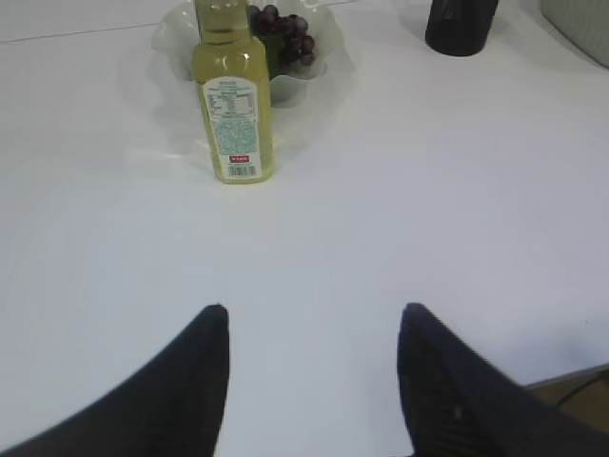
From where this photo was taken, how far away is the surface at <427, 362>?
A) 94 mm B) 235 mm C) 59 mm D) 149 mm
A
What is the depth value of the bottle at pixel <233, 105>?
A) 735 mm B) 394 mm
B
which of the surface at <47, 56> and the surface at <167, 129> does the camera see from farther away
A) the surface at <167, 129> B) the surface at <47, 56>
B
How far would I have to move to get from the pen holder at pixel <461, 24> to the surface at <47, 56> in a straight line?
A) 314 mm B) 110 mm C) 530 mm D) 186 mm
C
